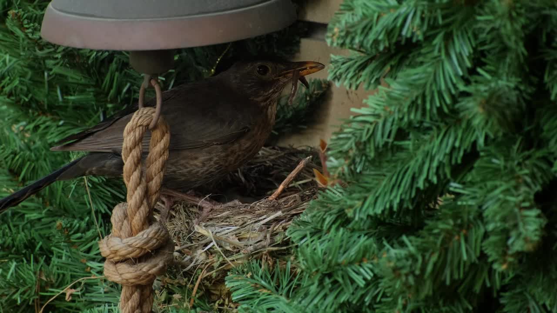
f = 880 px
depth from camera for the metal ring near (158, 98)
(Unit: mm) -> 440 mm
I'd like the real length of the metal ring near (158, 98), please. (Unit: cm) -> 2.6 cm
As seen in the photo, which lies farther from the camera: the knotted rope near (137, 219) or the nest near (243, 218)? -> the nest
